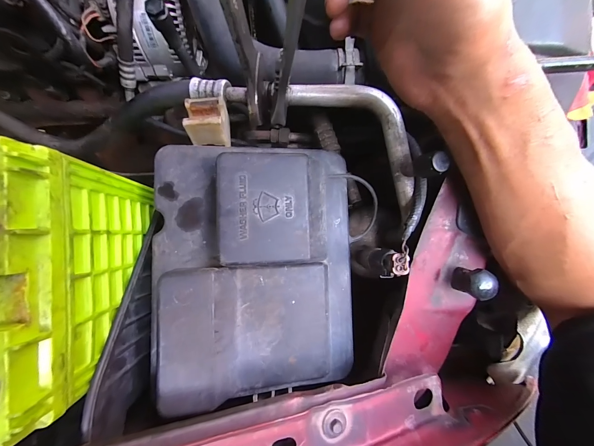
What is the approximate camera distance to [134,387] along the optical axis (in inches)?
8.98

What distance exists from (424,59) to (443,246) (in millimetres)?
153

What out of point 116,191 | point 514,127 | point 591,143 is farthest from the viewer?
point 591,143

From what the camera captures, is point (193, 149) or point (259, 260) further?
point (193, 149)

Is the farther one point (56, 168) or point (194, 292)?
point (194, 292)

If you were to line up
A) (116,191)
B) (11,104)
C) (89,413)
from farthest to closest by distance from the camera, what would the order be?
(11,104) > (116,191) > (89,413)

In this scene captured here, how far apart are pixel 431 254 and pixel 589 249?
0.10 meters

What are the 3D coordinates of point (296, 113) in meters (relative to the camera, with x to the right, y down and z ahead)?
(0.000, -0.159, 0.367)

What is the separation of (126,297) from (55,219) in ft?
0.30

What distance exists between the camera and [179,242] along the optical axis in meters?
0.24

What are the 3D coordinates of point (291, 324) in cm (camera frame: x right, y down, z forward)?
(-0.5, 9.5, 23.5)

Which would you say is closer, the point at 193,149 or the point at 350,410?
the point at 350,410

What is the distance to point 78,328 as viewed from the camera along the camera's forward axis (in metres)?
0.17

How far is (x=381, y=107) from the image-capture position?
0.23 meters

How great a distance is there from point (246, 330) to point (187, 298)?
6.1cm

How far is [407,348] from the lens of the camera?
24.0 cm

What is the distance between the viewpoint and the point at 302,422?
0.18 m

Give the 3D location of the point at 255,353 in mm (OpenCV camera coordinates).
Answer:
(-37, 119, 230)

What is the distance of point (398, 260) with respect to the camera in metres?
0.21

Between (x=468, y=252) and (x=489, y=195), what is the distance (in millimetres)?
77

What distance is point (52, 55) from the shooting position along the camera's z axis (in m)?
0.42

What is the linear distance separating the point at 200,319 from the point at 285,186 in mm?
133

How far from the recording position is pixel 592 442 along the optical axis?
155mm
